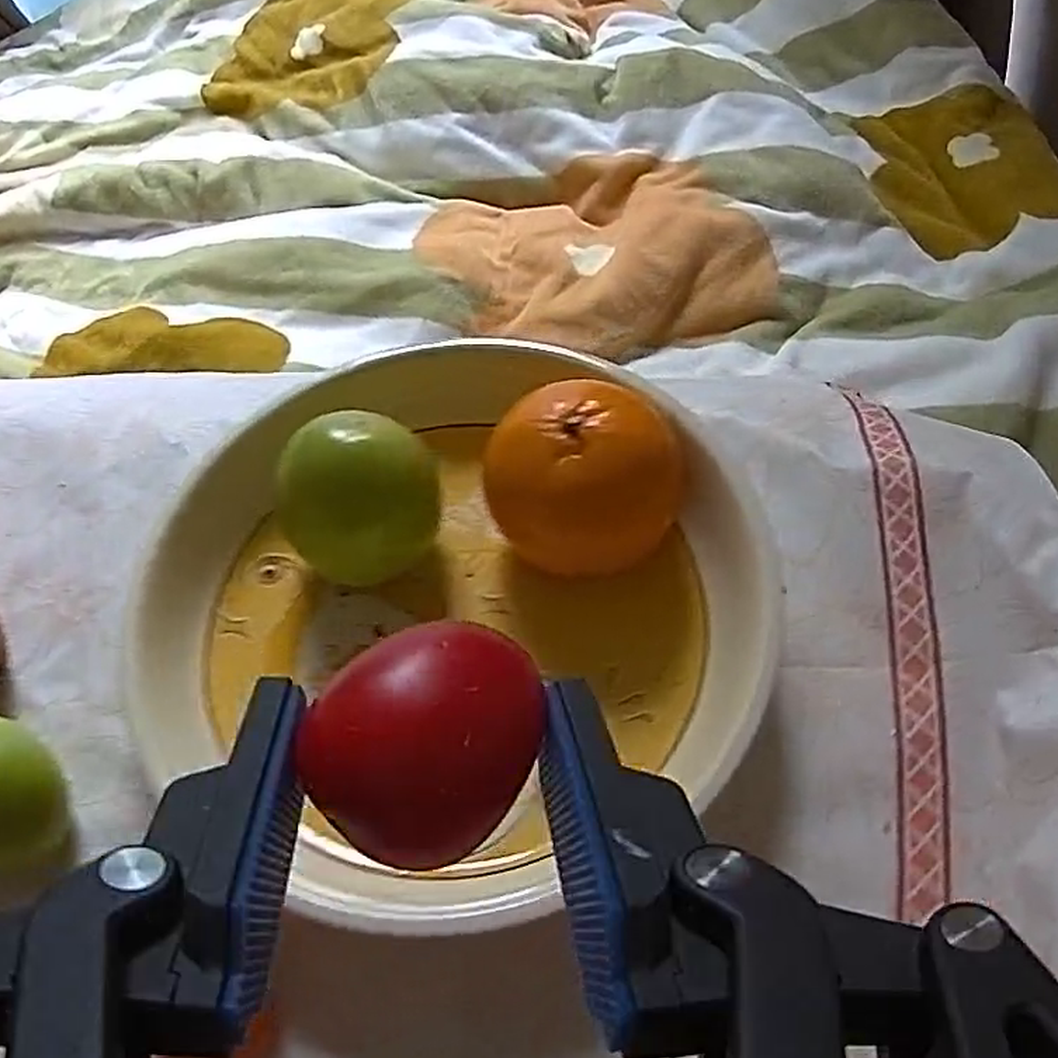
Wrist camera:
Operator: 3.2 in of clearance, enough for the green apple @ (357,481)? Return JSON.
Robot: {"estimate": true}
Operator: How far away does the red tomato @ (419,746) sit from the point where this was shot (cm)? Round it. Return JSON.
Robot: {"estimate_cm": 10}
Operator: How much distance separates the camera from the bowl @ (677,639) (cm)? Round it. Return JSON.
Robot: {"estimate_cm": 25}
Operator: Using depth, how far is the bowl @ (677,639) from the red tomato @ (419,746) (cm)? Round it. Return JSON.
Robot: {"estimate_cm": 17}
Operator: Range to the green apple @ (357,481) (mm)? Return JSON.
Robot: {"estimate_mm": 252}
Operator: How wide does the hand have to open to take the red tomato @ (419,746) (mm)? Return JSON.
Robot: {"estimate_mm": 33}
